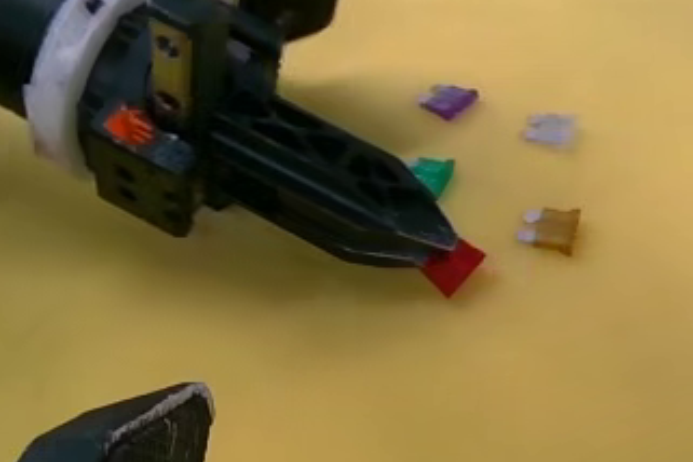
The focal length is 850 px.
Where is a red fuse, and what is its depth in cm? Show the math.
Pixel: (450, 268)
Endpoints: (433, 284), (472, 246)
Span in the image = sqrt((472 - 433)**2 + (284 - 246)**2) = 54 px
Actual span ~ 1.6 cm
Depth = focal length * actual span / span in the image = 850 * 1.6 / 54 = 25.2 cm
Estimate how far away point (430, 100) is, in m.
0.319
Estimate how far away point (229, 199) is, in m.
0.246
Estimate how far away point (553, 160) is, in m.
0.296
